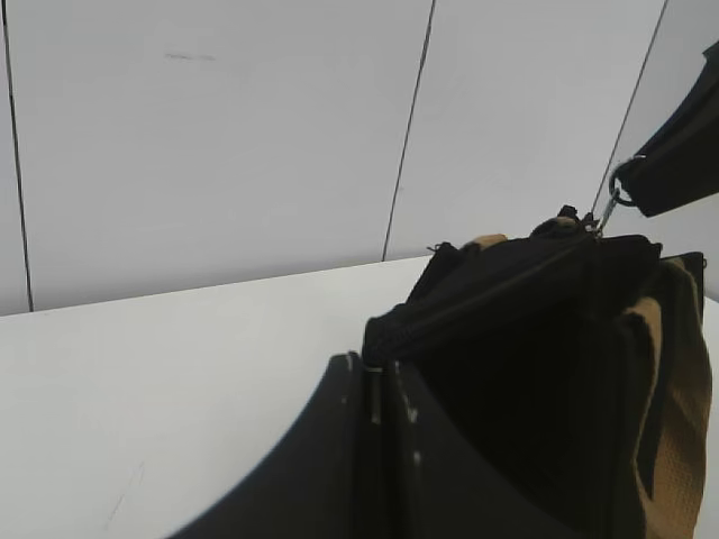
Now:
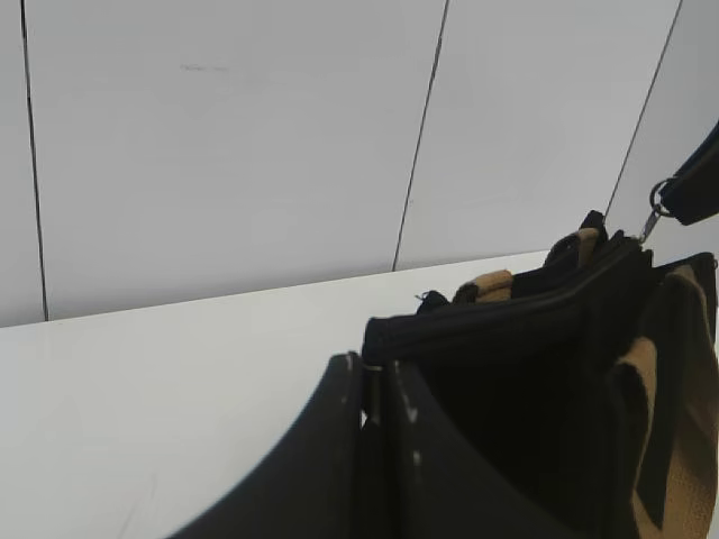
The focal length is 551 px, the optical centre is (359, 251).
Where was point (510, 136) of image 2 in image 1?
[499, 124]
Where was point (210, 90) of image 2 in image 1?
[195, 77]
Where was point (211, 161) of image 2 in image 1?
[197, 149]
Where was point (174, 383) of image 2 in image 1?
[161, 374]
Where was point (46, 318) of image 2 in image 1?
[30, 308]
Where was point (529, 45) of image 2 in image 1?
[518, 32]
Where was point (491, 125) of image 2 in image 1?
[480, 113]
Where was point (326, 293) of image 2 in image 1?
[315, 283]
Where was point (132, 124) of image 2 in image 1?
[115, 112]
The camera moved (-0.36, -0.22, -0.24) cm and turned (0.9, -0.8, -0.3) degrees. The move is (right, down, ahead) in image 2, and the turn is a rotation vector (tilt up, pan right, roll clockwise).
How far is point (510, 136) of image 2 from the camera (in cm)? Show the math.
In image 1: (499, 124)
Lens distortion: small
Corrected for the turn = (499, 124) rotated by (-0.9, 0.8, 0.3) degrees = (507, 133)
Parallax in x = 507 - 510 = -3 px, too small to triangulate
Estimated depth ~ 71.8 cm
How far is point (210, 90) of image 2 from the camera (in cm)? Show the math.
In image 1: (195, 77)
Lens distortion: small
Corrected for the turn = (195, 77) rotated by (-0.9, 0.8, 0.3) degrees = (205, 86)
Parallax in x = 205 - 210 = -5 px, too small to triangulate
Estimated depth ~ 49.3 cm
